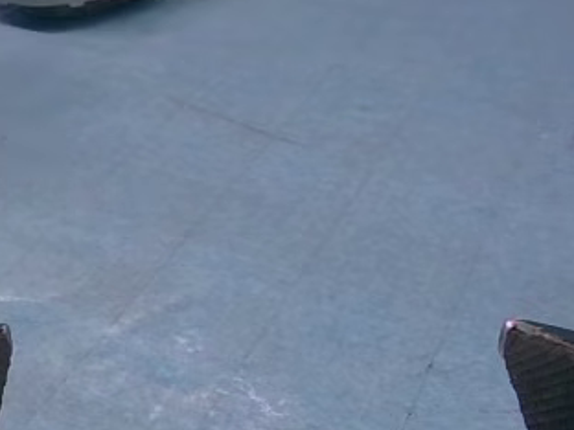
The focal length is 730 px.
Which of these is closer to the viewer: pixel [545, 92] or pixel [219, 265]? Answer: Pixel [219, 265]
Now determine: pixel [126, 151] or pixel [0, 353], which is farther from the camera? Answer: Pixel [126, 151]
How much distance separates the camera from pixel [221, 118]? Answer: 0.260 meters
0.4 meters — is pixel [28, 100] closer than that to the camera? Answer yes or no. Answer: Yes
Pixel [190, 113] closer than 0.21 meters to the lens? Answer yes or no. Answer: No
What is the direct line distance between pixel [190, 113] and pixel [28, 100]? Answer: 0.065 meters
